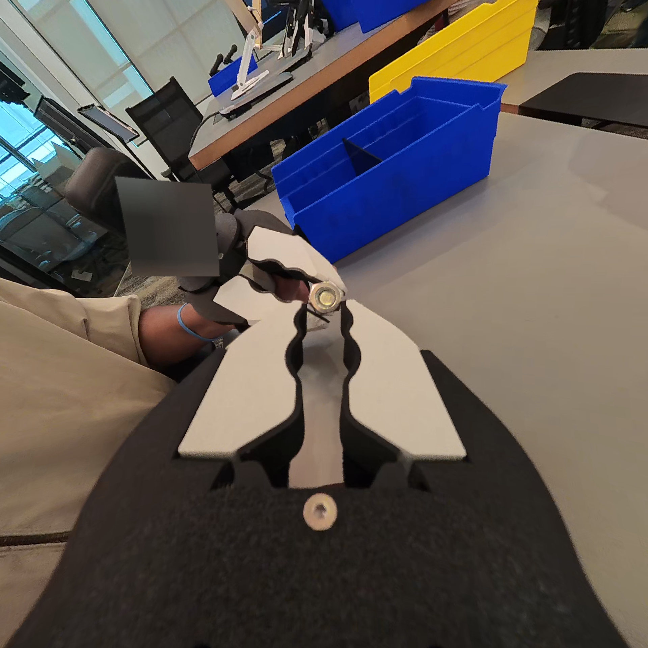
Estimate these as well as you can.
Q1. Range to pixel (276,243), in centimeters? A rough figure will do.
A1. 20 centimeters.

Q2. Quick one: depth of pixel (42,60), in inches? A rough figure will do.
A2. 126 inches.

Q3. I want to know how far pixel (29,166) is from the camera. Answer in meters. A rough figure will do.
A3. 3.42 meters.

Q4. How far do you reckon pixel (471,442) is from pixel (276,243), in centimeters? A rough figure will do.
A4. 17 centimeters.

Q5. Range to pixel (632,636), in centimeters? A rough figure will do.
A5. 14 centimeters.

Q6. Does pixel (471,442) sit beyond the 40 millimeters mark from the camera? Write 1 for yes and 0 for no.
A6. 1

